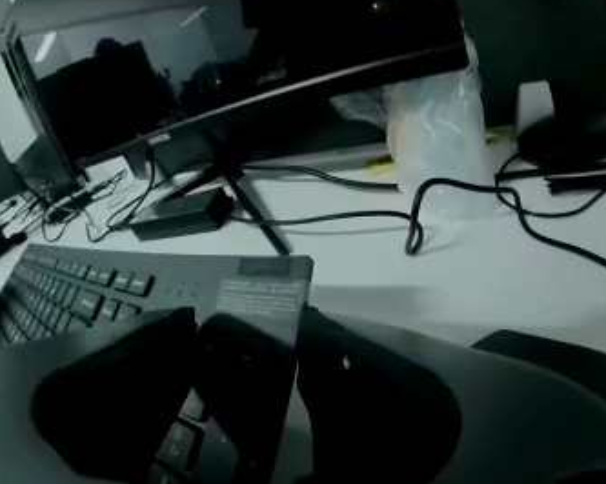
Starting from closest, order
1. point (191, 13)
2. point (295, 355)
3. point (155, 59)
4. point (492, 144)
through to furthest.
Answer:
1. point (295, 355)
2. point (191, 13)
3. point (155, 59)
4. point (492, 144)

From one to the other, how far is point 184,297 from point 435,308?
133 millimetres

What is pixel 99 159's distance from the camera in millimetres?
365

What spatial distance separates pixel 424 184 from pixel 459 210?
74mm

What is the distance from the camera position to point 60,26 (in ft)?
0.69

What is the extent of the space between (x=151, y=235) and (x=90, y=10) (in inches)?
11.67

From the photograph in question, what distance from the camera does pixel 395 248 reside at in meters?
0.20

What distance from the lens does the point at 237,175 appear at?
389mm

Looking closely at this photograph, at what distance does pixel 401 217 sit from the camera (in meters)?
0.21

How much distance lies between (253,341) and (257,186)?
0.27 metres

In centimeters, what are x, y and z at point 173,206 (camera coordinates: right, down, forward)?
(-15.5, -3.9, 30.7)

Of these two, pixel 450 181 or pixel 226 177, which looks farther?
pixel 226 177

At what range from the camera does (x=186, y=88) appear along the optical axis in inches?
8.75

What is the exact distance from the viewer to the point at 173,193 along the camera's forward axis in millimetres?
372

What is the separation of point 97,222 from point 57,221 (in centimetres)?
25.1

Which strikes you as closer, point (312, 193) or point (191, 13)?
point (191, 13)

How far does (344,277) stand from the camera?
0.20 metres

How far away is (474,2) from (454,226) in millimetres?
204

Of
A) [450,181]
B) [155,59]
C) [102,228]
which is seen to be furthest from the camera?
[102,228]

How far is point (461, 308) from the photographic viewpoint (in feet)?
0.50

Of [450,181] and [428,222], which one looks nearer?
[450,181]

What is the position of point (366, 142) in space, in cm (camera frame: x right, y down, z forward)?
(8.0, -11.6, 32.1)

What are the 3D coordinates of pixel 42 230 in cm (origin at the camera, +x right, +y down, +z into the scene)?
(-65.3, 0.5, 51.6)
